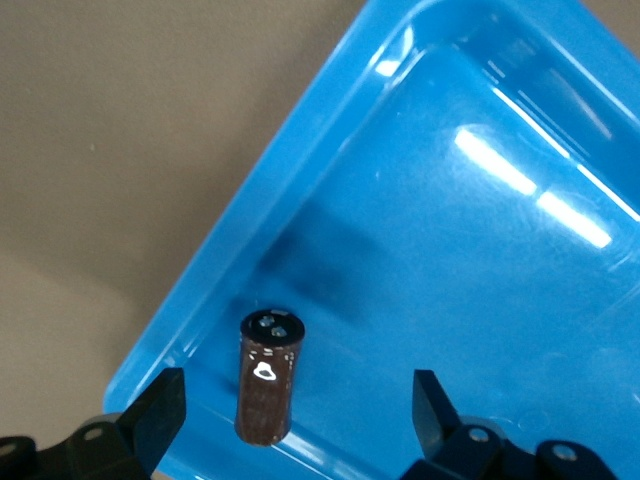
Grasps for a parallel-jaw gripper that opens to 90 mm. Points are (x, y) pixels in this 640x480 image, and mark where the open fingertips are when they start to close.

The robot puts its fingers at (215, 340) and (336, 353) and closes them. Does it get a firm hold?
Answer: Yes

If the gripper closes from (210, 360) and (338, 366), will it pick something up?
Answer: Yes

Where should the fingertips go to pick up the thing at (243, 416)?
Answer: [[225, 358], [320, 372]]

